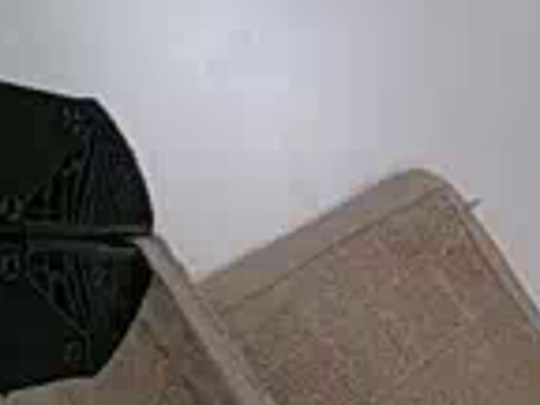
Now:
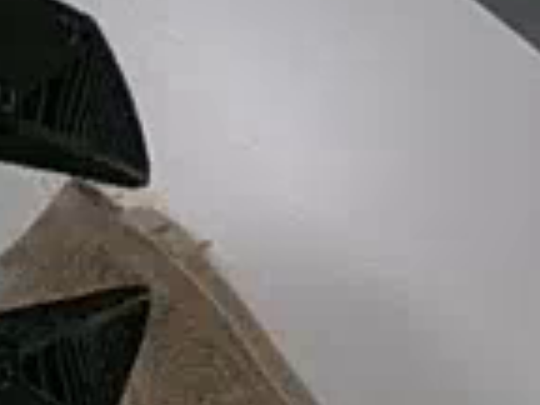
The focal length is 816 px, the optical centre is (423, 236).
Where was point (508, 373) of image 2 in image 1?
out of view
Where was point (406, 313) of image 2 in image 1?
out of view
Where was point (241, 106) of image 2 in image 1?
[511, 115]
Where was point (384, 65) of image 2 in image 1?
out of view
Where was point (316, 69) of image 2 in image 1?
out of view
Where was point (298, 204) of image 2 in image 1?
out of view
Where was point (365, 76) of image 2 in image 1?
out of view
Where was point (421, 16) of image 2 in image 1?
out of view
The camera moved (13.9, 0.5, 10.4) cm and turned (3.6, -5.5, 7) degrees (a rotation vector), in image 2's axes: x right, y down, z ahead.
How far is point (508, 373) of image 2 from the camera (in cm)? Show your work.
Same point in image 1: out of view, so can't triangulate
Depth ≈ 26.6 cm
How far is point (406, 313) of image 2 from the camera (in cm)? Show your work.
Same point in image 1: out of view, so can't triangulate
Depth ≈ 26.6 cm
